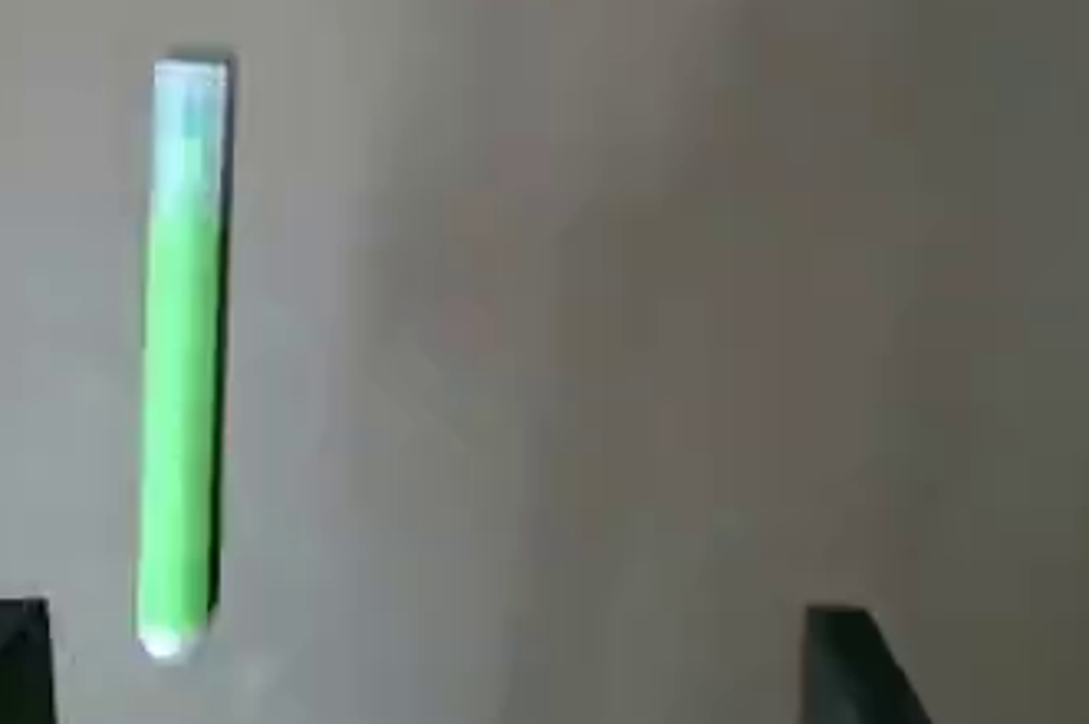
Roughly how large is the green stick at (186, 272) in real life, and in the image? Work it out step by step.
Actual span ≈ 13.6 cm
Opposite edges: (174, 663), (194, 58)
Span in the image = √((194 − 174)² + (663 − 58)²) = 605 px
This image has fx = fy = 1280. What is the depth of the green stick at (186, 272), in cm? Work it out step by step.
Distance = focal length × actual span ÷ span in the image = 1280 × 13.6 ÷ 605 = 28.8 cm
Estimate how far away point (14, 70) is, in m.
0.28
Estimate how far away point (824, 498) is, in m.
0.28
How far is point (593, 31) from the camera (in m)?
0.27
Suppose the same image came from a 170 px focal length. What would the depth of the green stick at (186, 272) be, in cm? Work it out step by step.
Distance = focal length × actual span ÷ span in the image = 170 × 13.6 ÷ 605 = 3.8 cm
